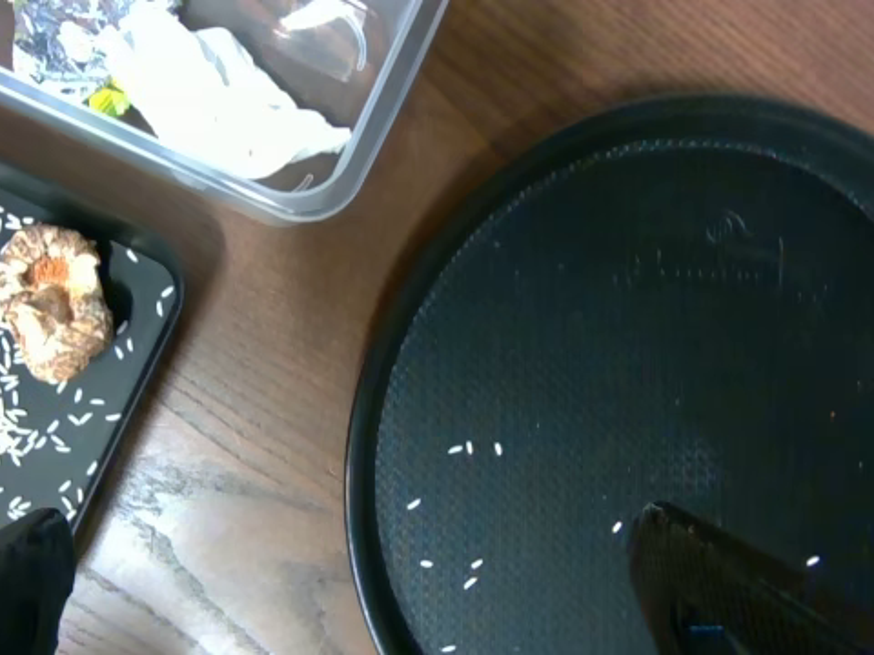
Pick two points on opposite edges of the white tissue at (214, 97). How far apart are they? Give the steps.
Real size ≈ 5.1 cm
Opposite edges: (173, 148), (250, 55)
Size in pixels = √((250 − 173)² + (148 − 55)²) = 121 px
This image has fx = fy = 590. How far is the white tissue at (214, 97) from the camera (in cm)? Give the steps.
Distance from the camera = focal length × real size / size in pixels = 590 × 5.1 / 121 = 24.9 cm
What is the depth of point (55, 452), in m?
0.26
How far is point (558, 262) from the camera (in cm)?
28.5
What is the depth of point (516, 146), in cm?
28.7
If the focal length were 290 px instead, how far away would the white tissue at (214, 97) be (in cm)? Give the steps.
Distance from the camera = focal length × real size / size in pixels = 290 × 5.1 / 121 = 12.2 cm
